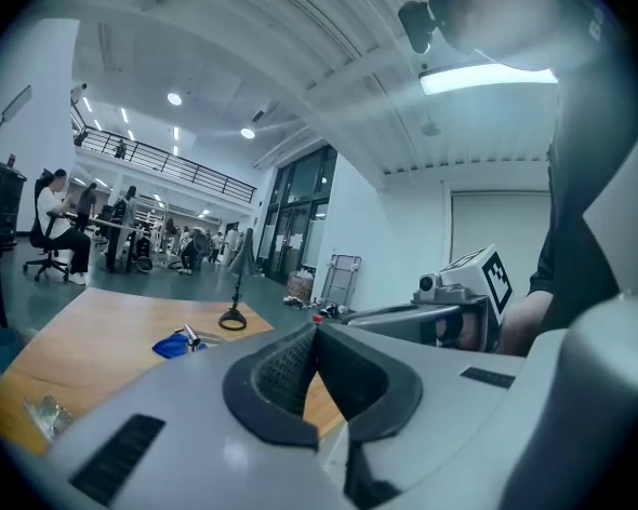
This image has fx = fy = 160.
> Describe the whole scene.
A gripper with dark, textured fingers is held over a table in a large, high-ceilinged indoor space. Someone stands close by on the right, and other people are sitting or standing in the background. A balcony with a railing runs along the upper level at the back.
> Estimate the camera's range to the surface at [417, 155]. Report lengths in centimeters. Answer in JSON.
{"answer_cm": 195}
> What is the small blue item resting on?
The small blue item is on the table.
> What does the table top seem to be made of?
Light-coloured wood
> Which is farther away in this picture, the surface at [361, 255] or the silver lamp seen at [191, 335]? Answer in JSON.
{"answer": "surface at [361, 255]"}
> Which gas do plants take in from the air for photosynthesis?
Carbon dioxide
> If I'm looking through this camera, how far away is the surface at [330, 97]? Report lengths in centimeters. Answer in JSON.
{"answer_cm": 127}
